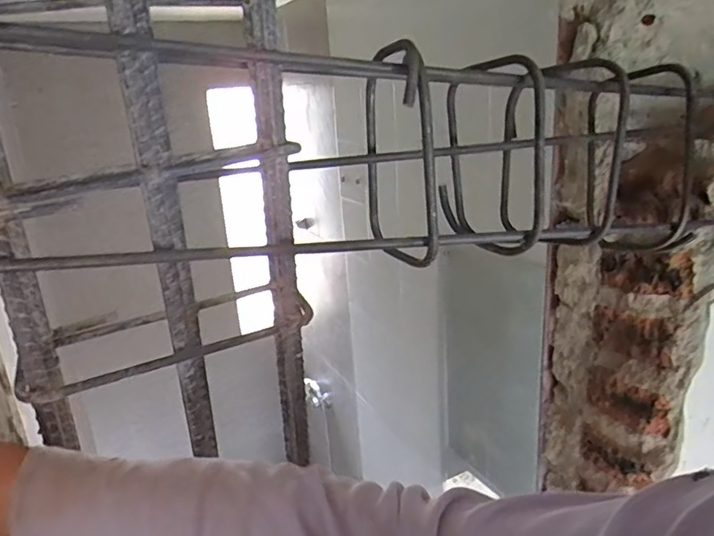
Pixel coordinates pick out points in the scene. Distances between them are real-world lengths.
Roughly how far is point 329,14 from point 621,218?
1336mm

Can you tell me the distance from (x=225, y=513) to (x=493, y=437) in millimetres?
1273

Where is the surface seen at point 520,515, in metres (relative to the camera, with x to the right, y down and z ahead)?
(0.079, 0.119, 0.262)

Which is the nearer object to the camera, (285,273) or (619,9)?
(285,273)

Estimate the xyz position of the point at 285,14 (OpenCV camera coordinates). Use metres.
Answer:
(-0.237, -0.842, 1.802)

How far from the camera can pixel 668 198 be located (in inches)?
20.75

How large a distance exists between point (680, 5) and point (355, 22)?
3.865 feet

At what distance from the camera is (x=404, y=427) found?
205.4 cm

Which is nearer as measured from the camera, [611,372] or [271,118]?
[271,118]

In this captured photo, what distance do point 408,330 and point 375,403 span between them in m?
0.433

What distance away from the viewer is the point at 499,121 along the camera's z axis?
1.675 feet

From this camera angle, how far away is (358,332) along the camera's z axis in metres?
2.001

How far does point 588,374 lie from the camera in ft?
2.145

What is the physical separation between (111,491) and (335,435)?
2.237 metres

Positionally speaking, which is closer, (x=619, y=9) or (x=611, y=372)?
(x=619, y=9)

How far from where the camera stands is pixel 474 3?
1.047m

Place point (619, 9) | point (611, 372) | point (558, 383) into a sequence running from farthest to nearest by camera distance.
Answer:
point (558, 383), point (611, 372), point (619, 9)

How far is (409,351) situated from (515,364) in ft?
1.741

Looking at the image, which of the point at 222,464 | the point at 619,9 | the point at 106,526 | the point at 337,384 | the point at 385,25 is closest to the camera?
the point at 106,526

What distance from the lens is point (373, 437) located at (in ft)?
7.238

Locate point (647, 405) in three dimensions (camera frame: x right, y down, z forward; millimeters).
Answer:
(320, 151, 596)

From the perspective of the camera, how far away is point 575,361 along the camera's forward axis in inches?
26.51

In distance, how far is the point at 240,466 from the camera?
31.8cm
